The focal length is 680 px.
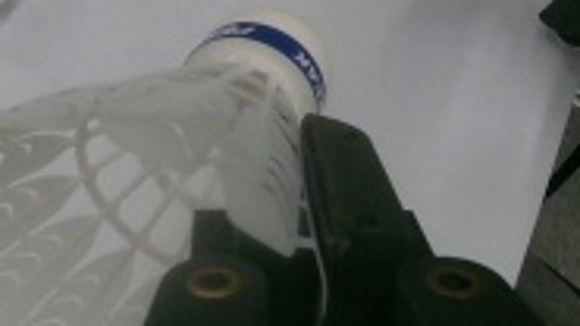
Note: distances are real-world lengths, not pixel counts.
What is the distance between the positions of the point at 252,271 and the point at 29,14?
242 mm

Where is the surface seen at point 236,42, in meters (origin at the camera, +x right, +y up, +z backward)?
(-0.013, 0.028, -0.158)

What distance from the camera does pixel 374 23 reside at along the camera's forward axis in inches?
14.20

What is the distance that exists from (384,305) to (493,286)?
1.2 cm

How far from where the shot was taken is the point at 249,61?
0.490 ft

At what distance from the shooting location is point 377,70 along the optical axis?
0.351m

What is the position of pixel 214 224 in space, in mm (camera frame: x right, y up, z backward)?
(-10, -8, -91)

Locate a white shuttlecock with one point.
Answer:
(192, 145)

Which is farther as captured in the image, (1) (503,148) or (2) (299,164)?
(1) (503,148)

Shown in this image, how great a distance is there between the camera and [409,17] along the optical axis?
37.3 centimetres

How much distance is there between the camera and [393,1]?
0.372m

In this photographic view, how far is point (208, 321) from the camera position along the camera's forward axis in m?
0.067

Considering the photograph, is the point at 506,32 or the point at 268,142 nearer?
the point at 268,142

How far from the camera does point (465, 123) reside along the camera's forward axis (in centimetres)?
36.4

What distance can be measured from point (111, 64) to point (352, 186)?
21.8cm

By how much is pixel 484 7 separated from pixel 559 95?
0.216ft

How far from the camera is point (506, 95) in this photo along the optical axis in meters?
0.384
